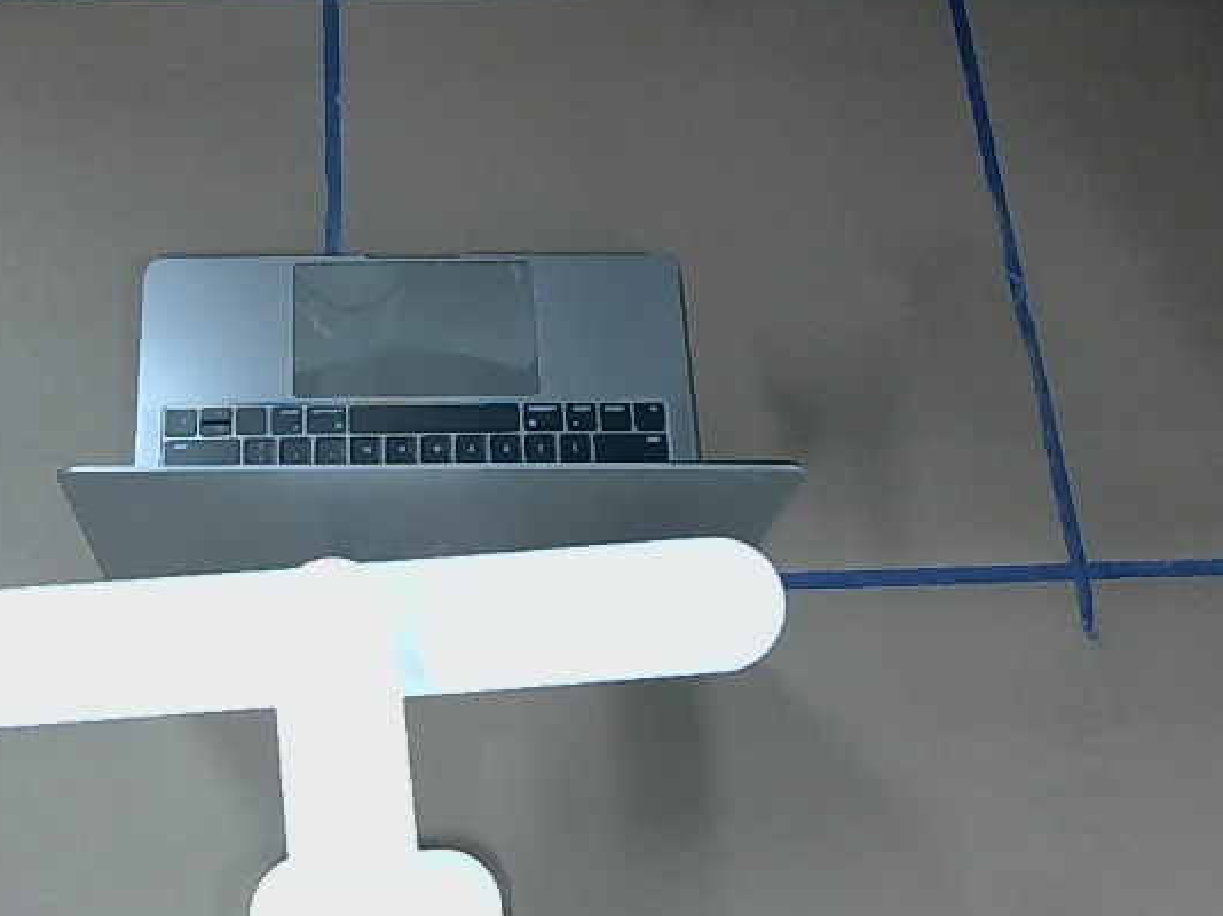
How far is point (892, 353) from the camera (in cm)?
91.3
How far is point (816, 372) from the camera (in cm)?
90.4
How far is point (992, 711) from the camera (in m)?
0.823
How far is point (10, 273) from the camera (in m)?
0.907
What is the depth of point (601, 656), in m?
0.479
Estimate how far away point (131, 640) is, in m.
0.472
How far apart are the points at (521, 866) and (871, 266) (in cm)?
40.5
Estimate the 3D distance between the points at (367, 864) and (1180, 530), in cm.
61.1
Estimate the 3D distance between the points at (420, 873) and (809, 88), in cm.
67.2
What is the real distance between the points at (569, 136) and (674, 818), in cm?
41.0
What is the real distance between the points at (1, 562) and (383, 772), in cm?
44.5
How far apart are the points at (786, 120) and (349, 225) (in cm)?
27.8
